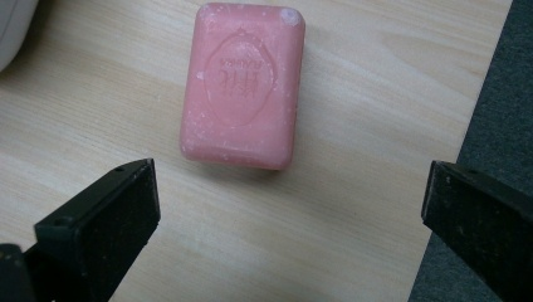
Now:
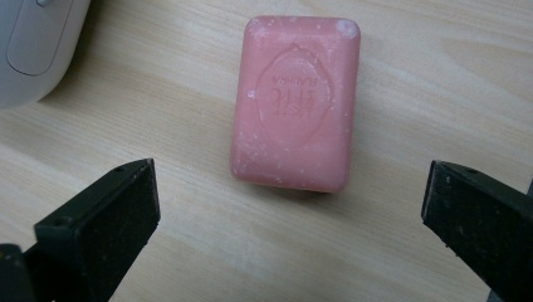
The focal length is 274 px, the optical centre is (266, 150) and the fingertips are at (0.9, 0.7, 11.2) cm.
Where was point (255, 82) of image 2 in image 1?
[204, 64]
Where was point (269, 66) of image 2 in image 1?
[217, 49]
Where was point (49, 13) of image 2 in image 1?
out of view
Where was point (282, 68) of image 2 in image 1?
[229, 51]
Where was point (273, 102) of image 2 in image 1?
[220, 83]
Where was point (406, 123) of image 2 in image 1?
[349, 109]
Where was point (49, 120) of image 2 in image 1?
out of view
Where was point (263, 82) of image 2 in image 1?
[211, 64]
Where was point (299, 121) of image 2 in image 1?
[244, 101]
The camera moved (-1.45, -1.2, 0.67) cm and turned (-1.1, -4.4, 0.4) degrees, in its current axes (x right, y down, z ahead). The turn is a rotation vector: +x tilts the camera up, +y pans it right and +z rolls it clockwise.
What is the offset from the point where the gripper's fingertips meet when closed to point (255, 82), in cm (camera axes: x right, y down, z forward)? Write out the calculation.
Match in image 1: (204, 64)
Lens distortion: small
With the camera's turn undone = (204, 64) rotated by (1.1, 4.4, -0.4) degrees = (225, 60)
Shift in x = 225 - 255 = -30 px
Pixels from centre = 225 - 266 = -41 px
Depth = (focal length * move right - pixels from centre * move ahead) / shift = (274 * (-1.45) - (-41) * 0.67) / (-30) = (-397.3 - (-27.47)) / (-30) = -369.83 / (-30) = 12.3 cm
Right of the camera = (x - centre x) * depth / focal length = (255 - 266) * 12.3 / 274 = -0.5 cm
Down from the camera = (y - centre y) * depth / focal length = (82 - 150) * 12.3 / 274 = -3.1 cm
Offset = (right, down, depth) - fingertips = (-0.5, -3.1, 12.3) - (0.9, 0.7, 11.2) = (-1.4, -3.8, 1.1) cm
Would closing now pinch that exact spot? no
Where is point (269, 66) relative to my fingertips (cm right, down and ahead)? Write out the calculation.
Match in image 1: (217, 49)
Lens distortion: small
With the camera's turn undone = (217, 49) rotated by (1.1, 4.4, -0.4) degrees = (237, 44)
Shift in x = 237 - 269 = -32 px
Pixels from centre = 237 - 266 = -29 px
Depth = (focal length * move right - pixels from centre * move ahead) / shift = (274 * (-1.45) - (-29) * 0.67) / (-32) = (-397.3 - (-19.43)) / (-32) = -377.87 / (-32) = 11.8 cm
Right of the camera = (x - centre x) * depth / focal length = (269 - 266) * 11.8 / 274 = 0.1 cm
Down from the camera = (y - centre y) * depth / focal length = (66 - 150) * 11.8 / 274 = -3.6 cm
Offset = (right, down, depth) - fingertips = (0.1, -3.6, 11.8) - (0.9, 0.7, 11.2) = (-0.8, -4.3, 0.6) cm
Would closing now pinch that exact spot? no
